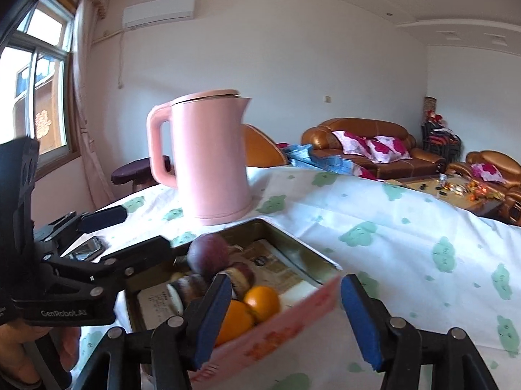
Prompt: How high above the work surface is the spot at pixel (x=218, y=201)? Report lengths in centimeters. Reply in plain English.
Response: Its height is 3.7 centimetres.

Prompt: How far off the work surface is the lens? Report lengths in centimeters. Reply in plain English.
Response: The camera is at 18.8 centimetres.

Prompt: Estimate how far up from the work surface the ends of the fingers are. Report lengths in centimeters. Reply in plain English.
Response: I'd estimate 9.3 centimetres.

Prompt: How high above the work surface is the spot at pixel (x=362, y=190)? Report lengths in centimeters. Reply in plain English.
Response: Its height is 5.0 centimetres.

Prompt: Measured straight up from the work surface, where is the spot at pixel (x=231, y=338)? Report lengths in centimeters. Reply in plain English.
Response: It's 4.5 centimetres up.

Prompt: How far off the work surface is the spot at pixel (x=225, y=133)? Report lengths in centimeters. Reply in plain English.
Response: Its height is 14.8 centimetres.

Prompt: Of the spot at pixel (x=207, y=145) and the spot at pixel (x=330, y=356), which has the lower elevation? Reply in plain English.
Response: It's the spot at pixel (x=330, y=356).

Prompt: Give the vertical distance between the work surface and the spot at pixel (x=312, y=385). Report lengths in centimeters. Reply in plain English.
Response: Its height is 0.0 centimetres.

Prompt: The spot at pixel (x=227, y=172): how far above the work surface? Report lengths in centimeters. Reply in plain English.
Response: Its height is 8.4 centimetres.

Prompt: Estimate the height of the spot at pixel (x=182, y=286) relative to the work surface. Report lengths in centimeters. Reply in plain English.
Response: Its height is 3.6 centimetres.

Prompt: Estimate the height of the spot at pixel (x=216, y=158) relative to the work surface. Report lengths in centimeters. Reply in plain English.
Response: Its height is 11.0 centimetres.

